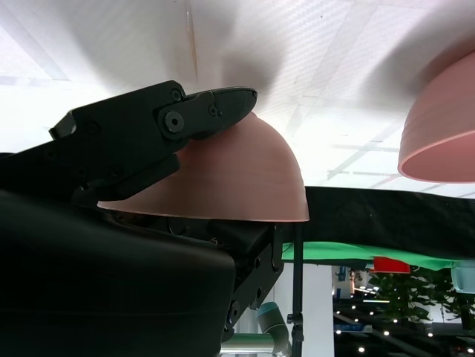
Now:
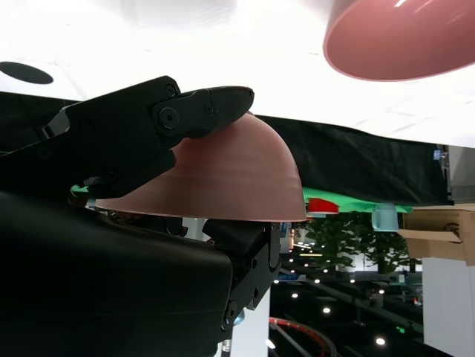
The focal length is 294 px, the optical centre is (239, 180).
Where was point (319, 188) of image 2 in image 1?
[385, 246]
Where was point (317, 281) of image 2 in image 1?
[386, 333]
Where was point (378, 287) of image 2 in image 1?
[464, 344]
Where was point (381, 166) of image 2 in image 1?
[457, 219]
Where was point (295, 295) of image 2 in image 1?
[362, 349]
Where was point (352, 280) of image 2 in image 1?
[429, 334]
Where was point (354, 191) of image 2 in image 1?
[426, 248]
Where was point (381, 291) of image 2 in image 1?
[470, 350]
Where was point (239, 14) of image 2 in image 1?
[299, 115]
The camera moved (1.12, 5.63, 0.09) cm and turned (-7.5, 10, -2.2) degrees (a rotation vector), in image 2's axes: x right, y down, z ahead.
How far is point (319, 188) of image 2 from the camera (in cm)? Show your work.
Match in image 1: (385, 246)
Lens distortion: small
With the camera's turn undone = (385, 246) rotated by (7.5, -10, 2.2) degrees = (322, 208)
Disparity in y = 208 − 188 = 20 px
Pixels from centre = 208 − 180 = 28 px
Depth = (focal length × move down − pixels from centre × move ahead) ÷ disparity = (294 × 5.63 − 28 × 0.09) ÷ 20 = (1655.22 − 2.52) ÷ 20 = 1652.7 ÷ 20 = 82.6 cm
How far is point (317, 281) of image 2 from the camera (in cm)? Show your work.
Match in image 1: (386, 333)
Lens distortion: small
With the camera's turn undone = (386, 333) rotated by (7.5, -10, 2.2) degrees = (316, 283)
Disparity in y = 283 − 281 = 2 px, too small to triangulate
Depth ≈ 490.6 cm
